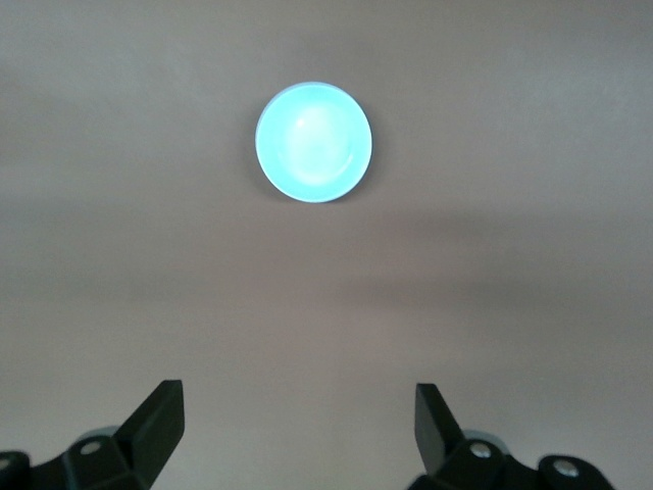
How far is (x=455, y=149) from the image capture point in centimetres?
45.5

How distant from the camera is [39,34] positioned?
42.4 cm

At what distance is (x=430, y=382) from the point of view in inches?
21.16

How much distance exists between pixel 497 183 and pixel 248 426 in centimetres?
46.5

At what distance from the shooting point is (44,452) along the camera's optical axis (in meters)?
0.574

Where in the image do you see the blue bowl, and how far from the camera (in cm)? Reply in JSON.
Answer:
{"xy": [313, 141], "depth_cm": 44.7}

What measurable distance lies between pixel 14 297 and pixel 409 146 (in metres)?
0.535

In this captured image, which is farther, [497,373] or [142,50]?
[497,373]

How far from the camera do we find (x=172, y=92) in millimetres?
440

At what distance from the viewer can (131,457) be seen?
113mm

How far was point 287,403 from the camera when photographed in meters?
0.548

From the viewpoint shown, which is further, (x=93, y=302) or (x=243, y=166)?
(x=93, y=302)

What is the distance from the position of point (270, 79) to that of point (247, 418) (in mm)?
447

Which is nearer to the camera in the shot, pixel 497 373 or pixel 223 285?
pixel 223 285

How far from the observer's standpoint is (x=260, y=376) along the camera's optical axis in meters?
0.537

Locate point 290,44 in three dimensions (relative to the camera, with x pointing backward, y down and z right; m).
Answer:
(-0.426, -0.219, -0.042)

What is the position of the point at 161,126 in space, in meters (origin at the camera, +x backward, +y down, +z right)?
(-0.449, -0.138, -0.192)

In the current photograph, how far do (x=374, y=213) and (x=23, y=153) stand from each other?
1.375ft
